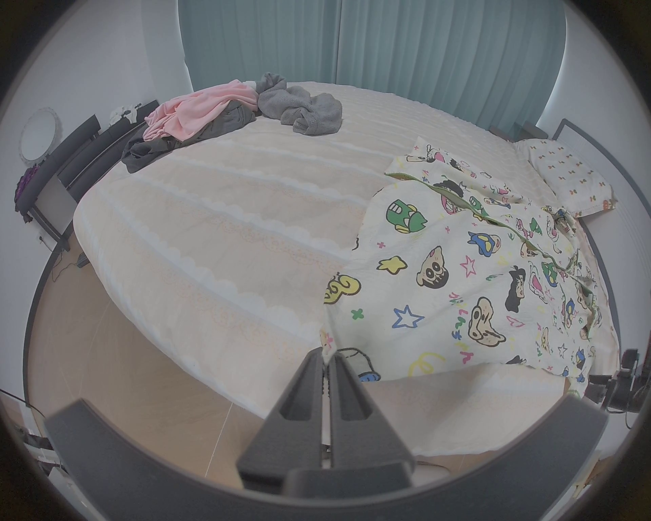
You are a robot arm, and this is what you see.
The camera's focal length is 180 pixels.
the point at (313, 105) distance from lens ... 30 centimeters.
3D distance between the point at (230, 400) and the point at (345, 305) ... 11 centimeters.
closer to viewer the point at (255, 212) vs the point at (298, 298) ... The point at (298, 298).
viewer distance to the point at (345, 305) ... 12 centimeters.
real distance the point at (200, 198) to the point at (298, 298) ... 20 centimeters.
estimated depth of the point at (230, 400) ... 10 centimeters.
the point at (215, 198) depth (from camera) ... 20 centimeters.
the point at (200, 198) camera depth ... 20 centimeters.
